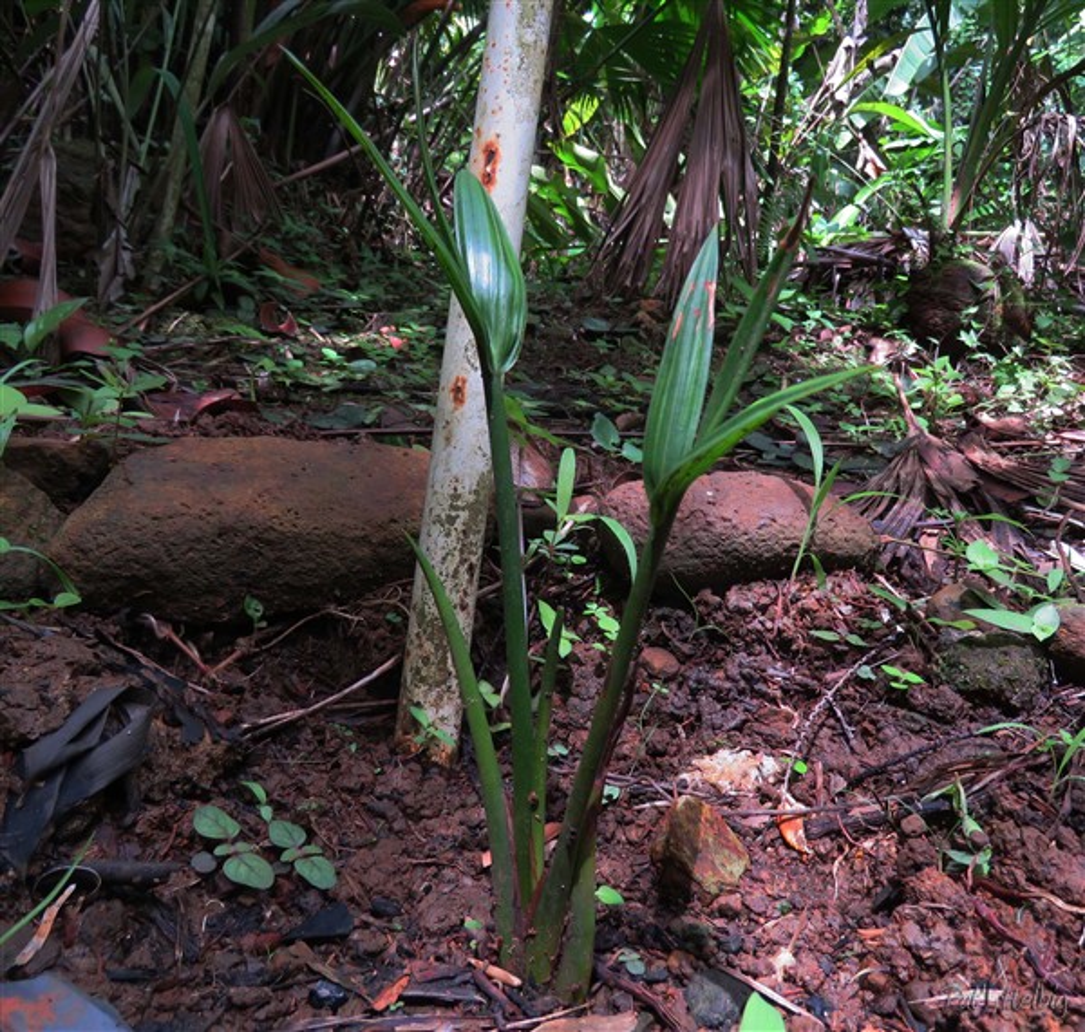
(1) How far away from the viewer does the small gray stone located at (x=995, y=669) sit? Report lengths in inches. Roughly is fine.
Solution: 35 in
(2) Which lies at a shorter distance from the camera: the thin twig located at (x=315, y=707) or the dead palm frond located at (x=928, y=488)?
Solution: the thin twig
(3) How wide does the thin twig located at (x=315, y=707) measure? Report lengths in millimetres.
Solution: 5 mm
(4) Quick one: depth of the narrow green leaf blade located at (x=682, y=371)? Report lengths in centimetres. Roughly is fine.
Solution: 60 cm
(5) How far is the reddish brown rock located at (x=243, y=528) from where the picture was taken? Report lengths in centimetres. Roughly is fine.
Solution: 88 cm
